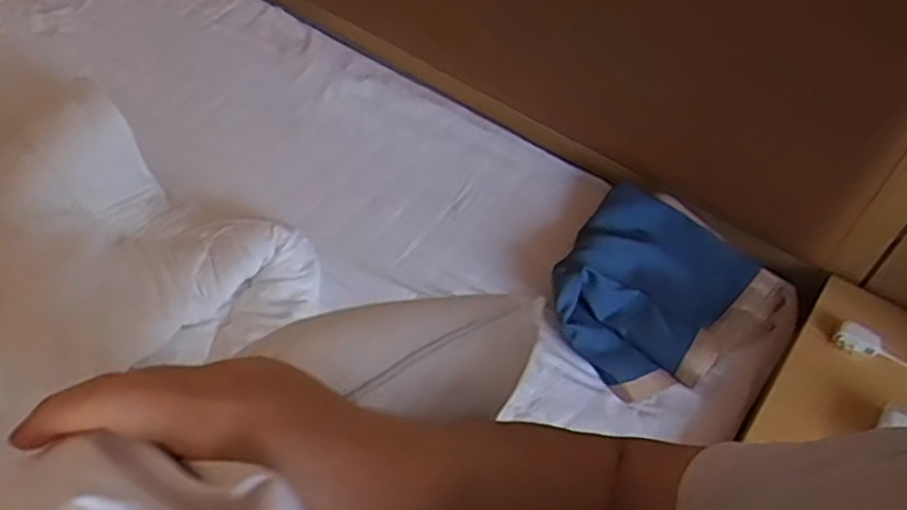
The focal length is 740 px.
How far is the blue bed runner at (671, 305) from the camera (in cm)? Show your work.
Edge pixels: (600, 203), (772, 331)
True span ≈ 31.4 cm
Span in pixels = sqrt((772 - 600)^2 + (331 - 203)^2) = 214 px
Distance = focal length * true span / span in pixels = 740 * 31.4 / 214 = 108.6 cm
